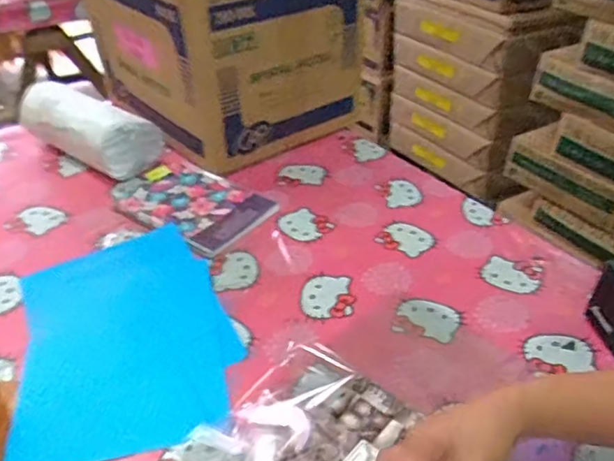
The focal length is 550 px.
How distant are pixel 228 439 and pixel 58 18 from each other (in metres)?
1.66

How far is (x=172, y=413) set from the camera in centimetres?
58.7

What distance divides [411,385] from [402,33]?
6.047 feet

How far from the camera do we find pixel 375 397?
51.6 cm

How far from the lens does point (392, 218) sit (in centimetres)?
84.3

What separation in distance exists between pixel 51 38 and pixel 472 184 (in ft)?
5.15

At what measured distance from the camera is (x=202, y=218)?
0.84 meters

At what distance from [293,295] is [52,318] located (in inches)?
11.80

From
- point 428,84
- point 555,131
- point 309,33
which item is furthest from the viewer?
point 428,84

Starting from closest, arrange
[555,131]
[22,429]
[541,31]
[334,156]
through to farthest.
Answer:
1. [22,429]
2. [334,156]
3. [555,131]
4. [541,31]

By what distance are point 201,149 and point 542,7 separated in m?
1.45

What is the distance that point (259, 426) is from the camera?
0.53 metres

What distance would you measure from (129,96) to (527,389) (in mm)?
937

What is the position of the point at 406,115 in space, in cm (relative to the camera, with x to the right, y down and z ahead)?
(41.9, -48.2, 233.9)

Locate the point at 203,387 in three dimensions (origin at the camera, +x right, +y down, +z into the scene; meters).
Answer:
(-0.115, 0.175, 0.610)

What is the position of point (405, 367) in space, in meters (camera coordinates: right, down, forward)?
(0.113, 0.158, 0.619)

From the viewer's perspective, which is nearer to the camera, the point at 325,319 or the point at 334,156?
the point at 325,319

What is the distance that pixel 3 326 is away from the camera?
68.4cm

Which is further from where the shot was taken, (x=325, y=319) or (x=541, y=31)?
(x=541, y=31)

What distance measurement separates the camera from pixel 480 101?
2.03 meters

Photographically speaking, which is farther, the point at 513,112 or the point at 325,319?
the point at 513,112

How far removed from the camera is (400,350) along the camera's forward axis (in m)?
0.64

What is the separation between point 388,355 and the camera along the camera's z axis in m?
0.64
